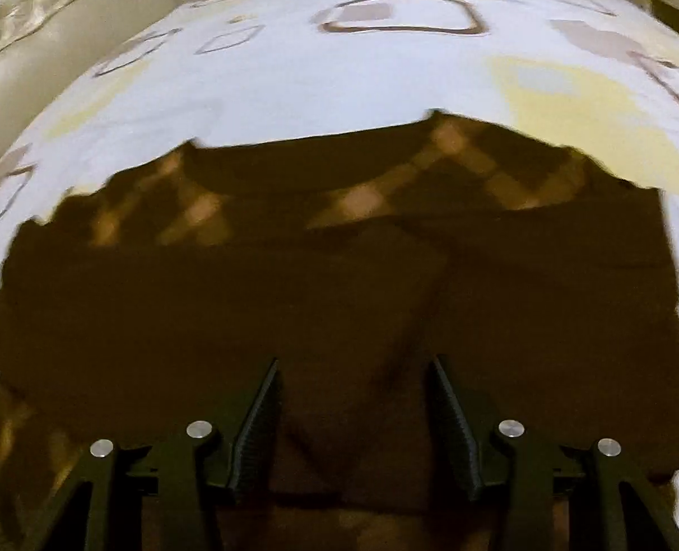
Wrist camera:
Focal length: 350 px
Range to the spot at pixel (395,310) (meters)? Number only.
0.135
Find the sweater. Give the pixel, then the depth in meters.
(334,272), 0.151 meters
